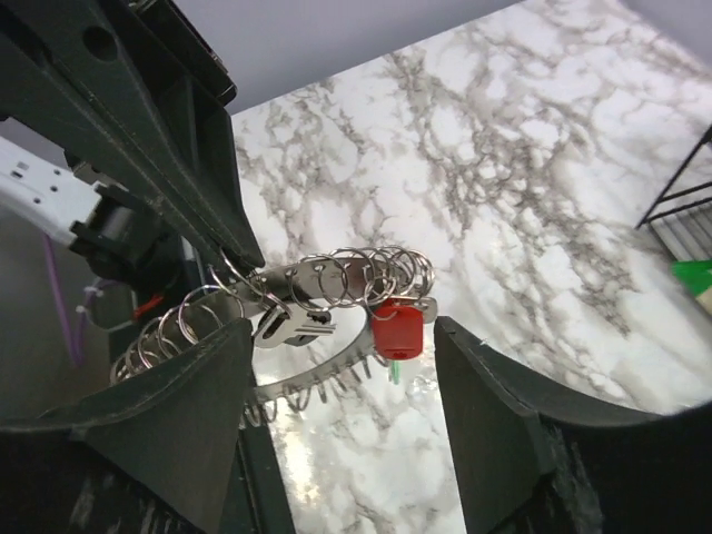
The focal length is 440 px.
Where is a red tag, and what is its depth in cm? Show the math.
Pixel: (398, 334)
Edge pixels: (372, 329), (423, 329)
Size in pixels = 423 − 372 = 51 px
Actual size ≈ 2.2 cm
Depth = focal length × actual size ÷ size in pixels = 440 × 2.2 ÷ 51 = 19.0 cm
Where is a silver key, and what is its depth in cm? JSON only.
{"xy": [275, 328], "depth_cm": 16.8}
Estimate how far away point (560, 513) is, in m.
0.062
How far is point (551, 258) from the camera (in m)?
0.497
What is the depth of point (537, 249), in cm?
50.5
